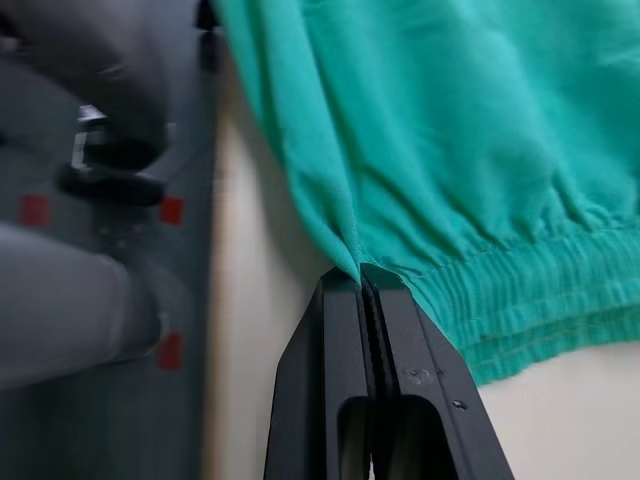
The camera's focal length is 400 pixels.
* **the gathered waistband at pixel (521,290) camera distance:** 10.5 cm.
* **the gathered waistband at pixel (521,290) to the surface at (392,61) straight line:** 7.3 cm.
* **the surface at (385,261) depth:** 10.3 cm.
* **the surface at (630,289) depth from viewpoint:** 11.0 cm.
* **camera range to the surface at (452,359):** 6.5 cm.
* **camera-to-surface at (366,131) distance:** 10.7 cm.
* **estimated depth of the surface at (617,249):** 11.1 cm.
* **estimated depth of the surface at (475,39):** 11.4 cm.
